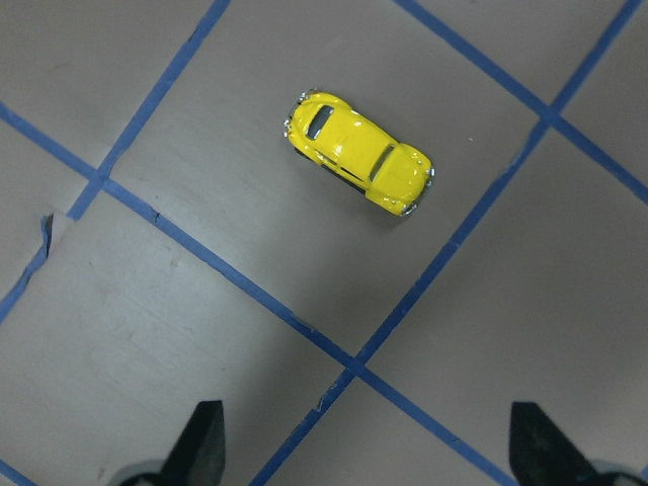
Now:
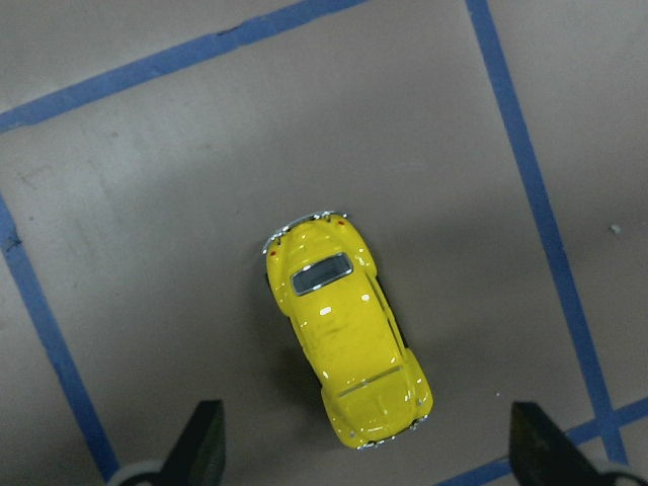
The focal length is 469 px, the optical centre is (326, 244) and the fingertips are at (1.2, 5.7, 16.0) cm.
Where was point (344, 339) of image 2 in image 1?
[350, 144]
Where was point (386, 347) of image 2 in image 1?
[377, 137]
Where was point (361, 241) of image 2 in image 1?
[334, 96]
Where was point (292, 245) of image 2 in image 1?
[296, 122]
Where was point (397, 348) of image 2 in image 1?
[387, 138]
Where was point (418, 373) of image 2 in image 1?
[411, 149]
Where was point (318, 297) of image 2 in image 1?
[324, 133]
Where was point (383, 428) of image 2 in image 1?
[412, 192]
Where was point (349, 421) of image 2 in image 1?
[387, 194]
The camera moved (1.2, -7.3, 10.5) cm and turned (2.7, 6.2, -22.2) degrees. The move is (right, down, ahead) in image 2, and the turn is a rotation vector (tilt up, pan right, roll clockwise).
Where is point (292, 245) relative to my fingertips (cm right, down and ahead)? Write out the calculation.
Same point in image 1: (296, 122)
Lens distortion: small
With the camera's turn undone = (296, 122) rotated by (-2.7, -6.2, 22.2) degrees = (291, 132)
Parallax in y = 132 - 245 = -113 px
Pixels from centre = 132 - 244 = -112 px
Depth = (focal length * move down - pixels from centre * move ahead) / parallax = (469 * (-7.3) - (-112) * 10.5) / (-113) = (-3423.7 - (-1176)) / (-113) = -2247.7 / (-113) = 19.9 cm
Right of the camera = (x - centre x) * depth / focal length = (292 - 326) * 19.9 / 469 = -1.4 cm
Down from the camera = (y - centre y) * depth / focal length = (245 - 244) * 19.9 / 469 = 0.0 cm
From the fingertips = (right, down, depth) - fingertips = (-1.4, 0.0, 19.9) - (1.2, 5.7, 16.0) = (-2.6, -5.7, 3.9) cm
If I closed now, would that point be between the fingertips? no
